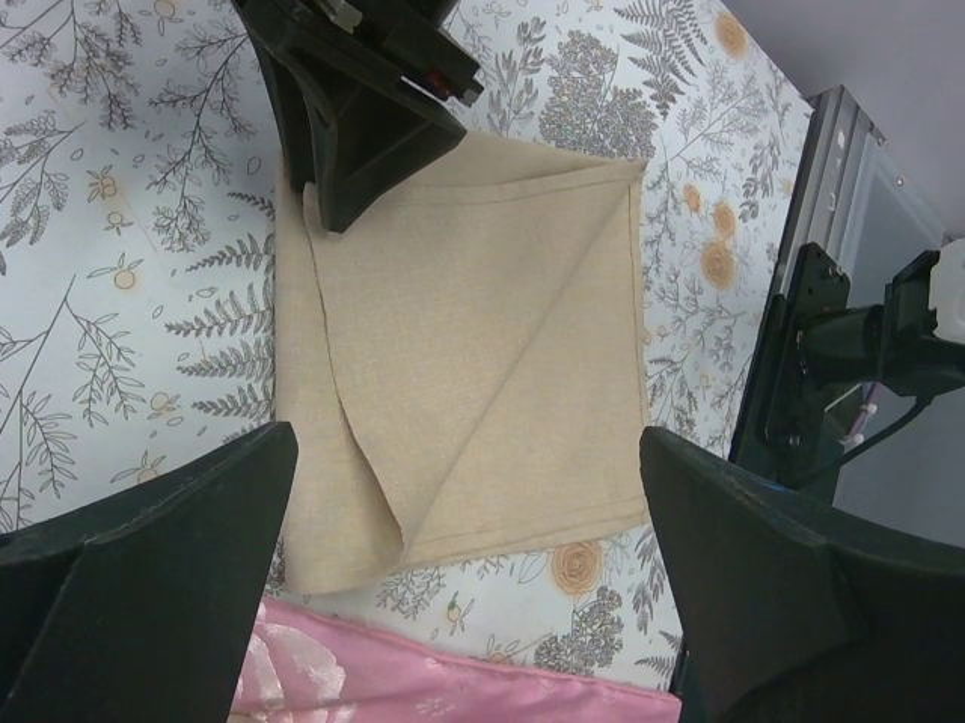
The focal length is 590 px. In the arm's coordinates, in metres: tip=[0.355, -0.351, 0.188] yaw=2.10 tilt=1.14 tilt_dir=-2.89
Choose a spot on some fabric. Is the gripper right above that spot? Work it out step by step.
Fabric: at (312, 669)
Spot straight below the gripper: (306, 456)
Error right in the image: about 0.006 m
Error up in the image: about -0.094 m
Image right, in the arm's axes = (cos(yaw), sin(yaw)) = (cos(2.10), sin(2.10)) = (-0.505, 0.863)
Image up, in the arm's axes = (-sin(yaw), cos(yaw)) = (-0.863, -0.505)
Move = error right * image right + error up * image up = 0.006 * (-0.505, 0.863) + (-0.094) * (-0.863, -0.505) = (0.078, 0.053) m
Goal = tip + move = (0.355, -0.351) + (0.078, 0.053) = (0.433, -0.298) m
Distance to move = sqrt(0.078^2 + 0.053^2) = 0.094 m
Lined up (within 0.02 m)? 0.094 >= 0.02, so no
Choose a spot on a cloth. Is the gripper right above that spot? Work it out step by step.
Cloth: at (460, 387)
Spot straight below the gripper: (306, 456)
Error right in the image: about 0.086 m
Error up in the image: about 0.040 m
Image right, in the arm's axes = (cos(yaw), sin(yaw)) = (cos(2.10), sin(2.10)) = (-0.505, 0.863)
Image up, in the arm's axes = (-sin(yaw), cos(yaw)) = (-0.863, -0.505)
Move = error right * image right + error up * image up = 0.086 * (-0.505, 0.863) + 0.040 * (-0.863, -0.505) = (-0.078, 0.054) m
Goal = tip + move = (0.355, -0.351) + (-0.078, 0.054) = (0.277, -0.297) m
Distance to move = sqrt((-0.078)^2 + 0.054^2) = 0.095 m
Lined up (within 0.02 m)? 0.095 >= 0.02, so no
